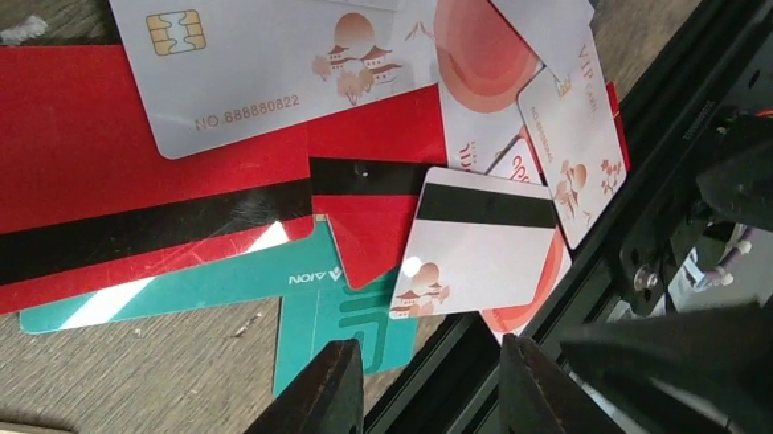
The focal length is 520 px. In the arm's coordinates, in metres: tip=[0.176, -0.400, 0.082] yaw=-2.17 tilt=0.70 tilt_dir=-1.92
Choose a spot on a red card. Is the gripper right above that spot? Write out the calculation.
Red card: pixel (101, 212)
Going straight down, the gripper lands at: (275, 252)
Offset right in the picture ≈ -0.040 m
Offset up in the picture ≈ 0.023 m
Picture right, in the arm's axes = (cos(yaw), sin(yaw)) = (cos(-2.17), sin(-2.17)) = (-0.564, -0.826)
Picture up, in the arm's axes = (-sin(yaw), cos(yaw)) = (0.826, -0.564)
Move = offset right × picture right + offset up × picture up = -0.040 × (-0.564, -0.826) + 0.023 × (0.826, -0.564) = (0.042, 0.020) m
Target = tip + move = (0.176, -0.400) + (0.042, 0.020) = (0.218, -0.380) m
Length of the move = √(0.042² + 0.020²) = 0.047 m
Lined up (within 0.02 m)? 0.047 ≥ 0.02, so no
